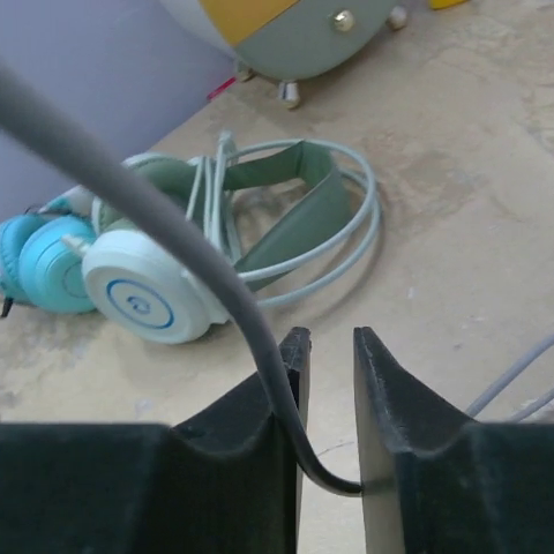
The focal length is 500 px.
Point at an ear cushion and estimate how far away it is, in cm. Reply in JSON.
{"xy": [50, 271], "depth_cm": 40.5}
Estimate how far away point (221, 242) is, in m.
0.338
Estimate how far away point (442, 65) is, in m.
0.483
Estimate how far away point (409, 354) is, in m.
0.313
